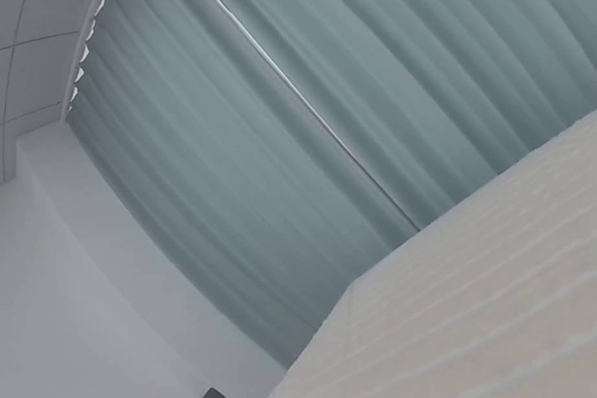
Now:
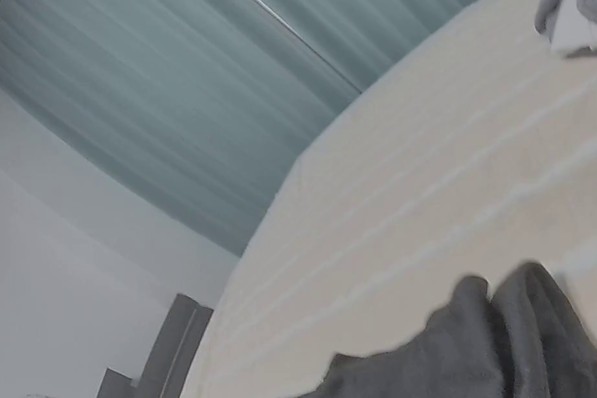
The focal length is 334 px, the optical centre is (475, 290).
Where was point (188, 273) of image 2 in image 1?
[225, 370]
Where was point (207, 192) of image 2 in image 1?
[258, 296]
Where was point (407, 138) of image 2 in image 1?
[479, 330]
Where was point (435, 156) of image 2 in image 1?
[522, 388]
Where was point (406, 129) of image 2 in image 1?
[476, 312]
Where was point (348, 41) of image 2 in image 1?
[412, 175]
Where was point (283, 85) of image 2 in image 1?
[345, 208]
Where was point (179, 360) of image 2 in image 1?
out of view
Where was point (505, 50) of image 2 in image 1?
out of view
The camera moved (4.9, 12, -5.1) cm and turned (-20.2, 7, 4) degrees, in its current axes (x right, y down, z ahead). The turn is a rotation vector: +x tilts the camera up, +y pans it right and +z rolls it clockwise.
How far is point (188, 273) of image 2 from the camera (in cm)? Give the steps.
Same point in image 1: (225, 370)
Lens distortion: too large to triangulate
Depth ~ 182.4 cm
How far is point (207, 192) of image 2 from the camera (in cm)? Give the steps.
Same point in image 1: (258, 296)
Lens distortion: too large to triangulate
Depth ~ 172.3 cm
